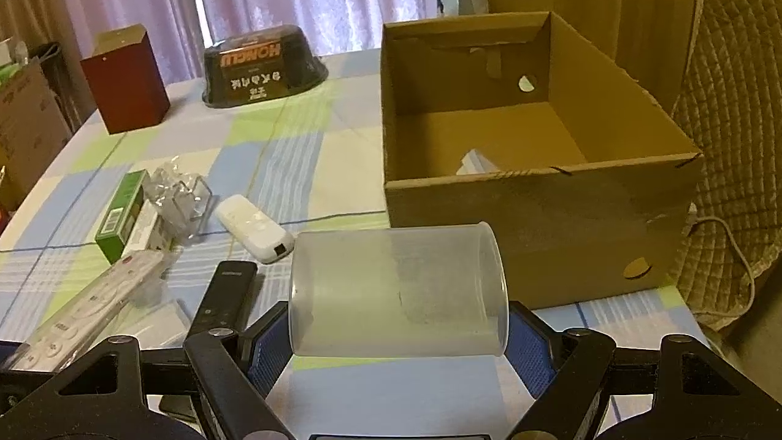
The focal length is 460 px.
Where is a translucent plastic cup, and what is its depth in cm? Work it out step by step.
Pixel: (398, 291)
Edge pixels: (290, 294), (506, 289)
Span in the image = √((506 − 290)² + (294 − 289)²) = 216 px
Actual span ≈ 6.2 cm
Distance from the camera = focal length × actual span / span in the image = 460 × 6.2 / 216 = 13.2 cm
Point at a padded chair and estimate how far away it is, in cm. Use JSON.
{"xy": [769, 119], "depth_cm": 55.7}
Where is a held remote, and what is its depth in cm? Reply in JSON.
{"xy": [94, 304], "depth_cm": 18.2}
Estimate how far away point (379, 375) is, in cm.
30.6
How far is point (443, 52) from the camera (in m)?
0.538
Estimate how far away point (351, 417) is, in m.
0.281
